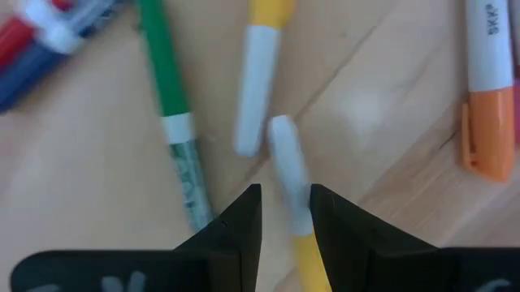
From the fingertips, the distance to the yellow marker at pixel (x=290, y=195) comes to 0.006 metres.
